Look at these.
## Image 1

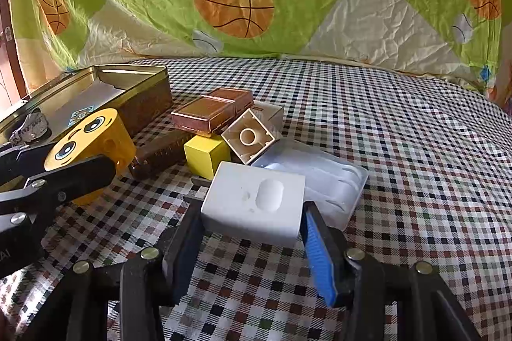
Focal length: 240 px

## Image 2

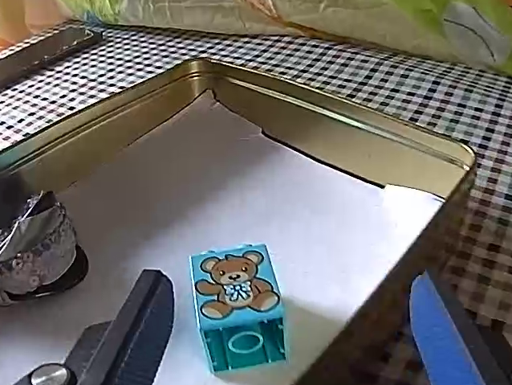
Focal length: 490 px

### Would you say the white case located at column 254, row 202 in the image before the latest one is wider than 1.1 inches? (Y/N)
Y

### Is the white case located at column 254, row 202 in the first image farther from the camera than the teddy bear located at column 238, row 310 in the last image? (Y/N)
N

